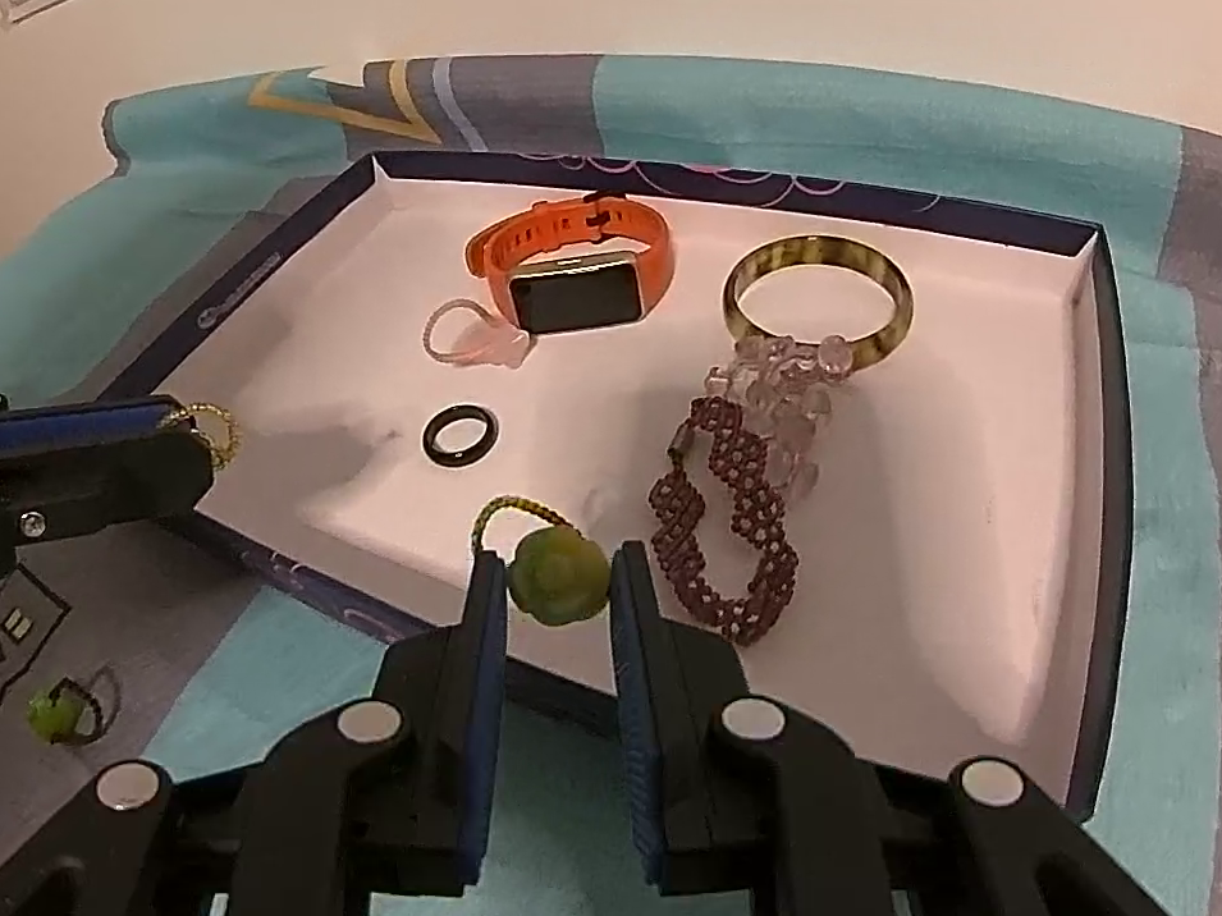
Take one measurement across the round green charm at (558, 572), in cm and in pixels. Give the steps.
Actual size ~ 1.6 cm
Endpoints: (545, 527), (574, 622)
Apparent size = sqrt((574 - 545)**2 + (622 - 527)**2) = 99 px
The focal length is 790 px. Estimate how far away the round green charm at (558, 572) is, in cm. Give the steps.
Distance from the camera = focal length * actual size / apparent size = 790 * 1.6 / 99 = 12.8 cm
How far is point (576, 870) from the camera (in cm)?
13.9
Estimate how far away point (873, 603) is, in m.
0.169
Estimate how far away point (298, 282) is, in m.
0.311
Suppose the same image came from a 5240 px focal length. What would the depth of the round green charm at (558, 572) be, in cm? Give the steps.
Distance from the camera = focal length * actual size / apparent size = 5240 * 1.6 / 99 = 84.7 cm
